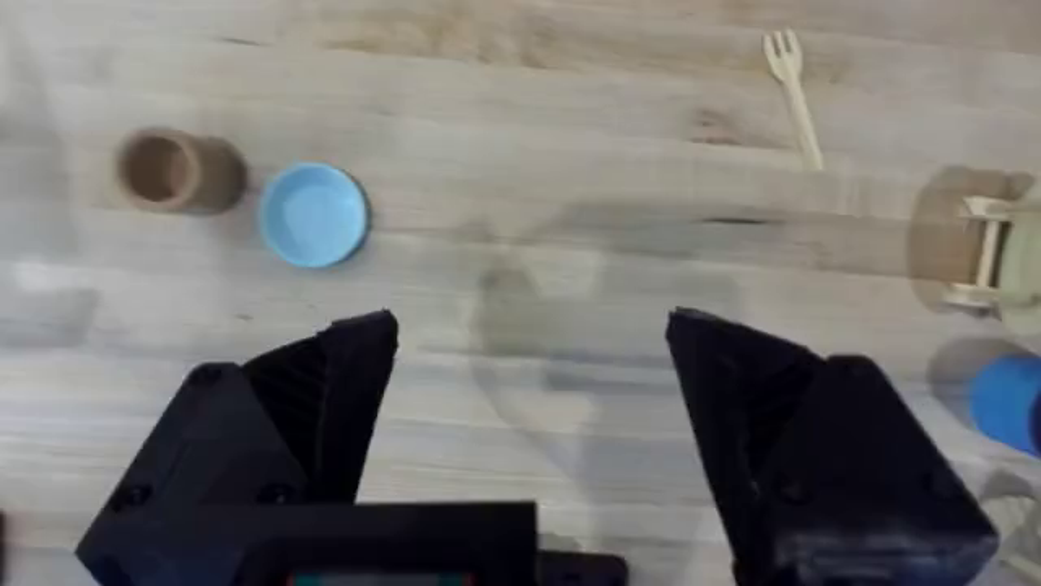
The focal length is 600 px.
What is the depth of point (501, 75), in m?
0.456
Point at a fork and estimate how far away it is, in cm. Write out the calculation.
Location: (792, 88)
Edges: (776, 31), (822, 170)
Apparent span = sqrt((822 - 776)^2 + (170 - 31)^2) = 146 px
Real span ≈ 11.3 cm
Distance = focal length * real span / apparent span = 600 * 11.3 / 146 = 46.4 cm
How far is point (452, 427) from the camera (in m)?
0.472
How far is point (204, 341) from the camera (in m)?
0.462
